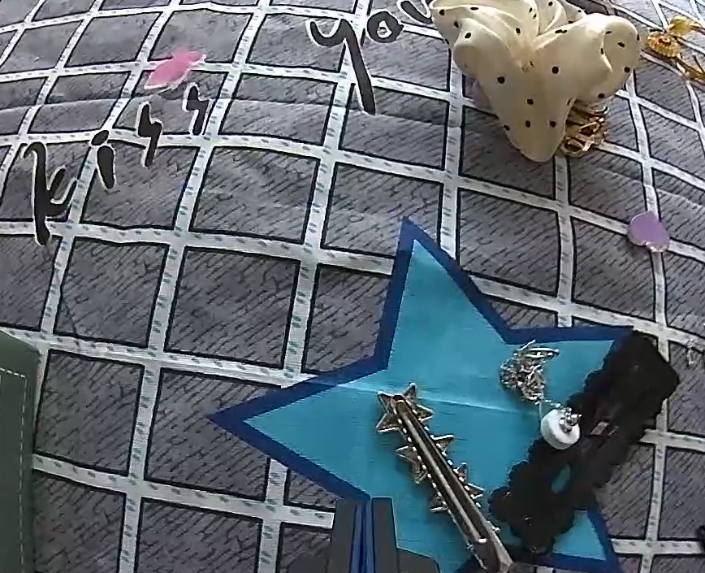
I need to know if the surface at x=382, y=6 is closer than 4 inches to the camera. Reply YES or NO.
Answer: NO
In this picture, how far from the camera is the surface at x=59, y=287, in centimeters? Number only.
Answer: 15.1
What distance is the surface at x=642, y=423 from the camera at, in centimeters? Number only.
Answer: 14.5
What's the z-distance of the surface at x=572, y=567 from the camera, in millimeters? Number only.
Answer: 132
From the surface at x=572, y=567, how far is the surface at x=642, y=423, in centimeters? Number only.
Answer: 5.4
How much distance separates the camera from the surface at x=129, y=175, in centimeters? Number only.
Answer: 16.7
